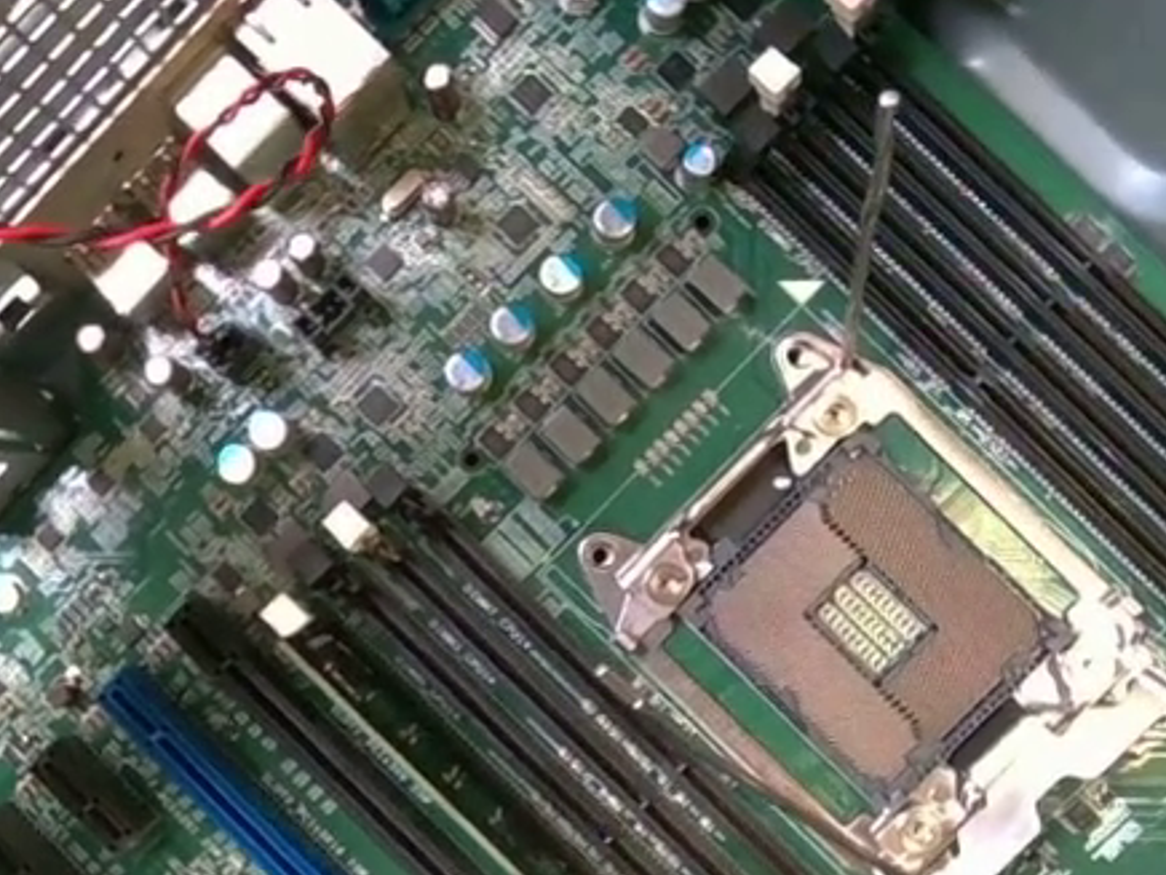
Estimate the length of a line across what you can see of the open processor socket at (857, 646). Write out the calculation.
Actual span ≈ 7.9 cm
Endpoints: (737, 767), (1017, 487)
Span in the image = sqrt((1017 - 737)^2 + (767 - 487)^2) = 396 px
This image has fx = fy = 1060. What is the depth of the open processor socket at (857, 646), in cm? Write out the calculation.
Distance from the camera = focal length * actual span / span in the image = 1060 * 7.9 / 396 = 21.1 cm
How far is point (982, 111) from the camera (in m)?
0.207
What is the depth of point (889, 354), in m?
0.210
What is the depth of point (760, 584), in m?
0.210
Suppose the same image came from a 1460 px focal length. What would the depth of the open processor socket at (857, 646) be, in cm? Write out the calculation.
Distance from the camera = focal length * actual span / span in the image = 1460 * 7.9 / 396 = 29.1 cm
